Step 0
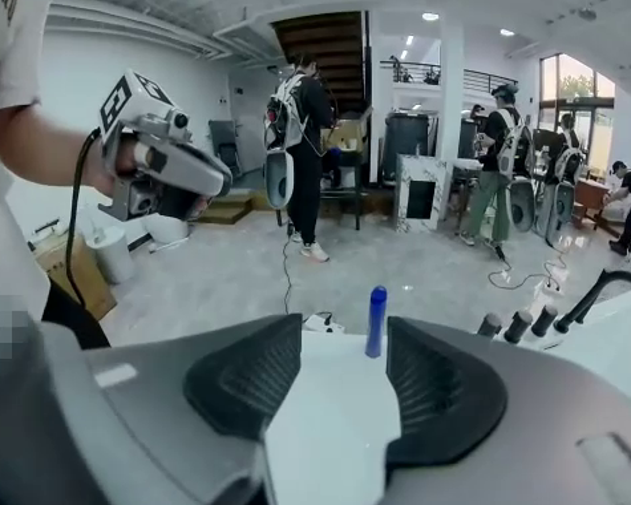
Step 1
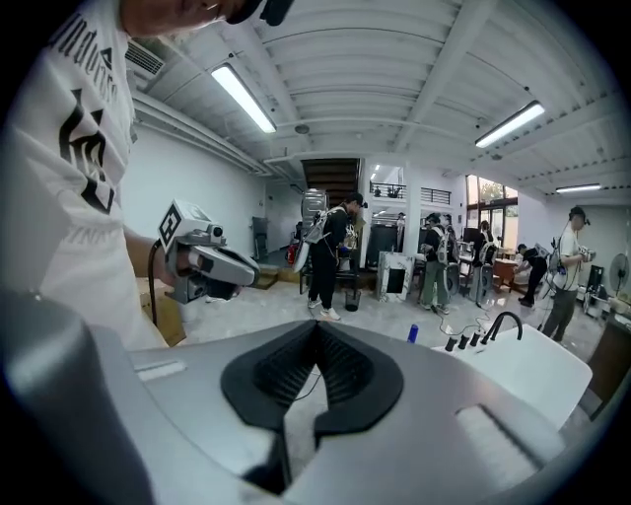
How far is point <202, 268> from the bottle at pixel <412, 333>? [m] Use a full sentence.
The distance from point <202, 268> to the bottle at pixel <412, 333> is 0.83 metres.

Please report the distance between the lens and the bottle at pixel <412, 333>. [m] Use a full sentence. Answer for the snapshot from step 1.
From where the picture was taken, the bottle at pixel <412, 333> is about 0.59 metres away.

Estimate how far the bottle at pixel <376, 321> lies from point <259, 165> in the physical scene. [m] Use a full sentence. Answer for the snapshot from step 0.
The real-world distance between point <259, 165> and the bottle at pixel <376, 321> is approximately 4.92 metres.

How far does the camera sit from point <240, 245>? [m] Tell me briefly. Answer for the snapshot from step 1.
The image puts point <240, 245> at a depth of 3.19 metres.

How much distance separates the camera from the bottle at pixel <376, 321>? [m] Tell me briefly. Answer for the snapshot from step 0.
The depth of the bottle at pixel <376, 321> is 0.38 metres.

